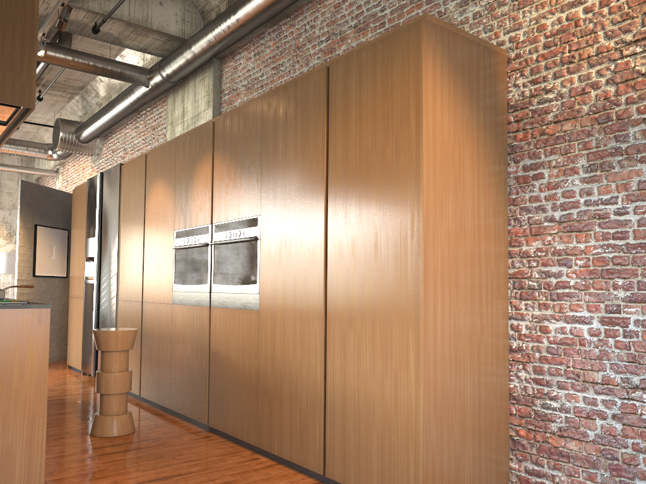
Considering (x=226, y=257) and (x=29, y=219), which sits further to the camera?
(x=29, y=219)

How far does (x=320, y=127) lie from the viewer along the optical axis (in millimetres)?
4082

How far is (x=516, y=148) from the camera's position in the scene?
3823 millimetres

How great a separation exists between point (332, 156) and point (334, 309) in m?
1.08

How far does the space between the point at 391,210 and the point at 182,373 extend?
3299 mm

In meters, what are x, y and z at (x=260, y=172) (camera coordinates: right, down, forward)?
(-0.53, -0.73, 4.71)

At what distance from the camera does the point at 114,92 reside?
10411 mm

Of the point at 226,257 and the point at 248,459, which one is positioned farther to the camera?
the point at 226,257

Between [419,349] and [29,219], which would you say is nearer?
[419,349]

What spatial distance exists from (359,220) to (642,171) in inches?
66.2

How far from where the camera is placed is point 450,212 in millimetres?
3425

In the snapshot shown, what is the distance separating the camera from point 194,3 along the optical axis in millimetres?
7430

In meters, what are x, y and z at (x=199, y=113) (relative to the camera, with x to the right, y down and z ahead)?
(-1.67, -1.97, 7.53)

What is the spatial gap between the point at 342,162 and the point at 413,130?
659mm

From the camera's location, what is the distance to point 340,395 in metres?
3.78

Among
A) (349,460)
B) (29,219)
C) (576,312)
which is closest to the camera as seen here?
(576,312)

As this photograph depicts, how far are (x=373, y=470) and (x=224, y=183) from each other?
2.93 metres

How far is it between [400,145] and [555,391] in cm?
184

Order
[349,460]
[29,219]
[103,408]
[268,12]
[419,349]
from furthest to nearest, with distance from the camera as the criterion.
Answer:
[29,219] > [268,12] > [103,408] > [349,460] > [419,349]

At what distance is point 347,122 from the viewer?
3837 millimetres

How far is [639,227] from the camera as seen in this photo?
3.19m

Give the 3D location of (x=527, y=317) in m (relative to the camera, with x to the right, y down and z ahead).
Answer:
(1.36, 0.38, 3.72)

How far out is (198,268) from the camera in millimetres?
5570
